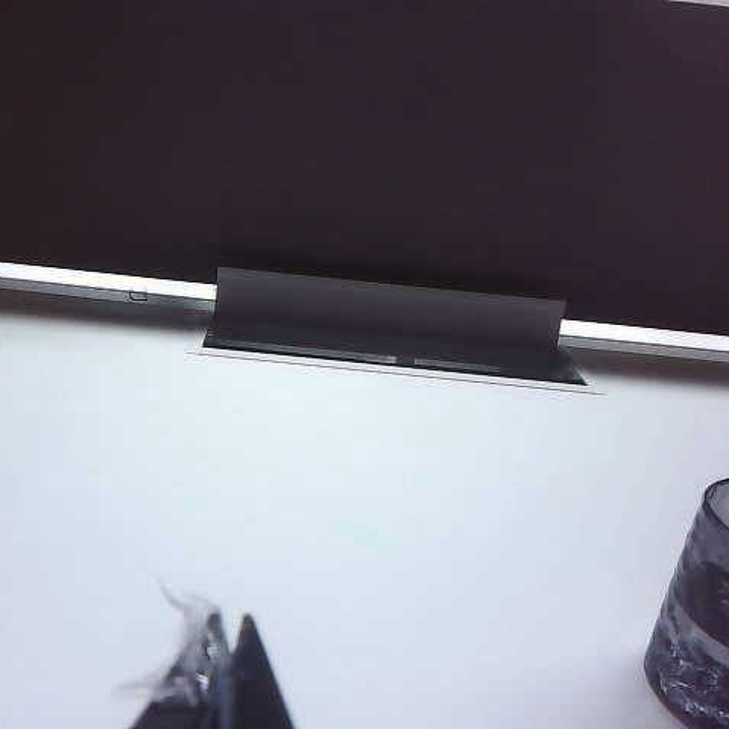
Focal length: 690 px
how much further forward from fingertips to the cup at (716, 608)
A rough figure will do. 6in
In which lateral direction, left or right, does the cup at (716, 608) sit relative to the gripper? right
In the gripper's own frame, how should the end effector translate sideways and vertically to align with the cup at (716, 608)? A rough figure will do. right 7in, down 6in
